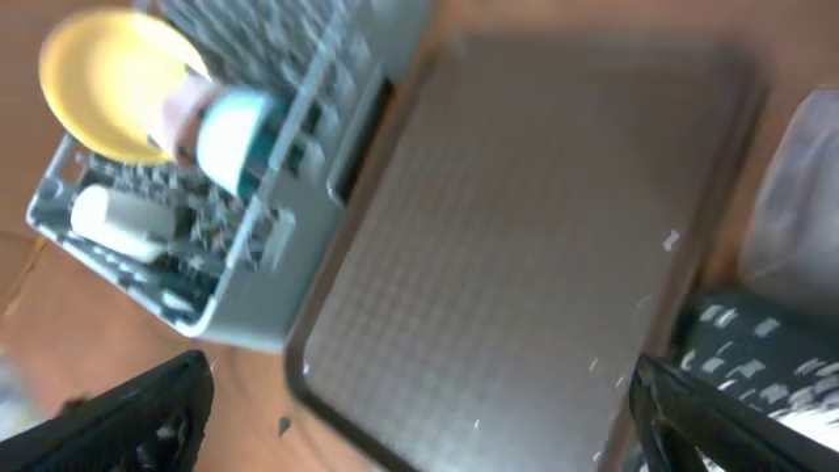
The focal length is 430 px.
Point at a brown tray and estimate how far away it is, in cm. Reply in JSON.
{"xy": [502, 283], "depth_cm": 34.7}
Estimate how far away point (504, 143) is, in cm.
38.5
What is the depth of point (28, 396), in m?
0.655
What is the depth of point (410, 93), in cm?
45.8
